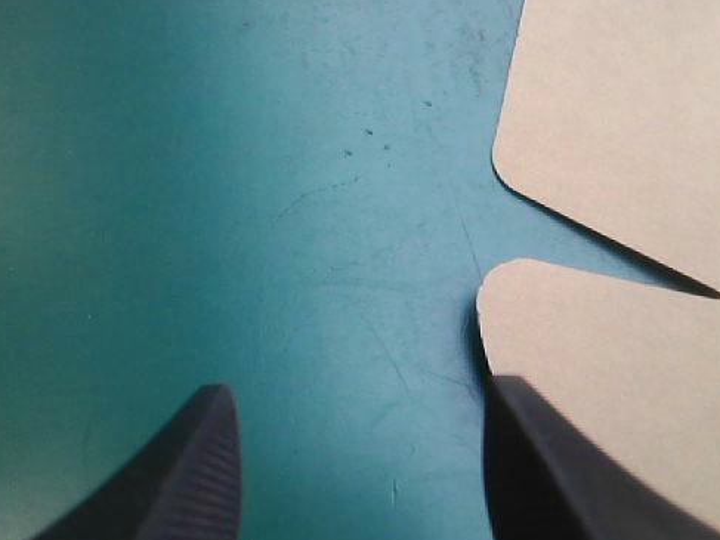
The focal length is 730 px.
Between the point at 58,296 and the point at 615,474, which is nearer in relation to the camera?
the point at 615,474

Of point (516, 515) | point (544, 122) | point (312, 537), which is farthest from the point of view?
point (544, 122)

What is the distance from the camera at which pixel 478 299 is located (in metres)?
0.292

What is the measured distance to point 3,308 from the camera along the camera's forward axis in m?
0.293

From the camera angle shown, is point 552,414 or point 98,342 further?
point 98,342

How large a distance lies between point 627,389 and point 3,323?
0.803 feet

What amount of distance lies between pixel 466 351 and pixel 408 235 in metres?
0.053

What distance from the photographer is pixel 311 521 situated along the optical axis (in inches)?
10.67

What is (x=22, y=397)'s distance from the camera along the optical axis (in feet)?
0.929

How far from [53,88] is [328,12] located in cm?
12.8

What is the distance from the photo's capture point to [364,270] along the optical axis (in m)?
0.299

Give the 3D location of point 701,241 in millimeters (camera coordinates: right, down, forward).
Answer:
(140, -12, 303)

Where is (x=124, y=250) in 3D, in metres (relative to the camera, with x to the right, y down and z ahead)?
(-0.097, -0.008, 0.301)

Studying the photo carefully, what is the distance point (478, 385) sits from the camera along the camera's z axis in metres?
0.286

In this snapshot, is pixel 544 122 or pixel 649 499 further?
pixel 544 122

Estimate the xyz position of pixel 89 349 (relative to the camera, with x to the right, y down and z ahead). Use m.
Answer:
(-0.106, 0.031, 0.289)

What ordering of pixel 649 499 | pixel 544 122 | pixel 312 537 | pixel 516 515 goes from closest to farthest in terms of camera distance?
pixel 649 499 < pixel 516 515 < pixel 312 537 < pixel 544 122

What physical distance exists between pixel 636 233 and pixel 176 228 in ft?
0.625

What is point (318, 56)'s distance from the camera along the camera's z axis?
0.329m

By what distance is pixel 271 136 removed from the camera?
31.7cm

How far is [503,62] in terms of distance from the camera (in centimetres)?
32.9

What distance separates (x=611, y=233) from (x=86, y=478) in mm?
227

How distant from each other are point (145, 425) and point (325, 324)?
0.256 feet
